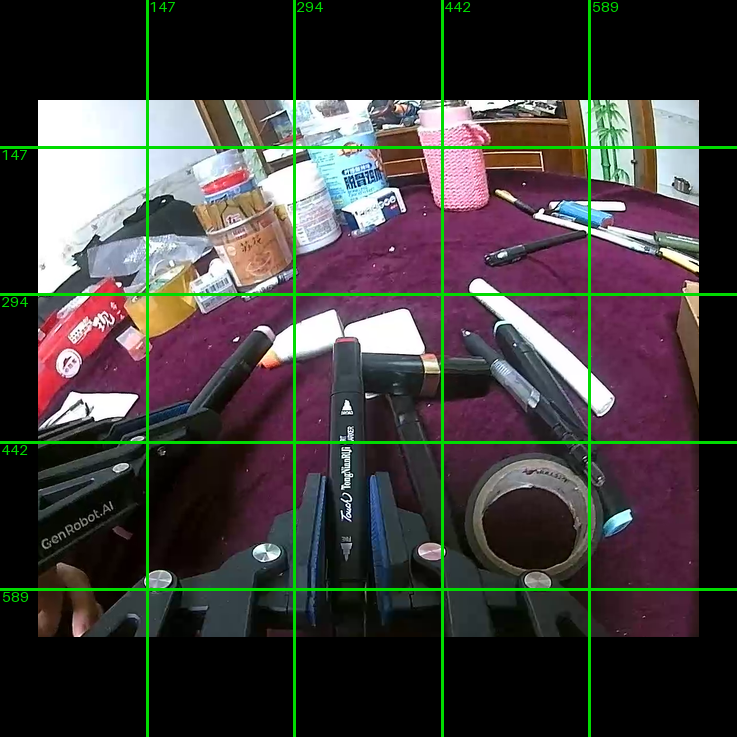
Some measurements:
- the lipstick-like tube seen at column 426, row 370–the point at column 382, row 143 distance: 114.4 cm.
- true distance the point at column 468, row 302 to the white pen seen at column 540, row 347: 8.2 cm.
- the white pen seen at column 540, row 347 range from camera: 19.1 cm.
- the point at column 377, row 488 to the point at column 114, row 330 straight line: 50.2 cm.
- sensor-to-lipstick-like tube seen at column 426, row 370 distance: 17.9 cm.
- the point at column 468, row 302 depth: 26.0 cm.
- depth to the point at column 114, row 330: 42.2 cm.
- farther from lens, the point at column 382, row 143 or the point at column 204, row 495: The point at column 382, row 143.
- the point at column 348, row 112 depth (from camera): 38.2 cm.
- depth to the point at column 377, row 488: 10.5 cm.
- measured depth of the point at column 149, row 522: 16.9 cm.
